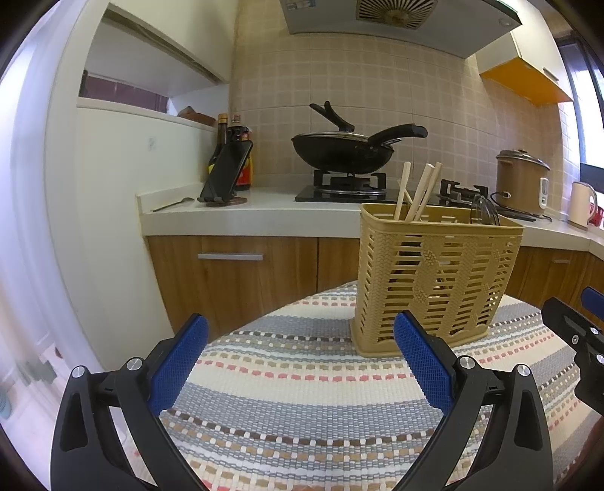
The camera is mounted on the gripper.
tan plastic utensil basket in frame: Yes
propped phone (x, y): column 227, row 170
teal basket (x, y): Teal basket not found
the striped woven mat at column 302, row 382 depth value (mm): 194
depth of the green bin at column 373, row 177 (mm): Green bin not visible
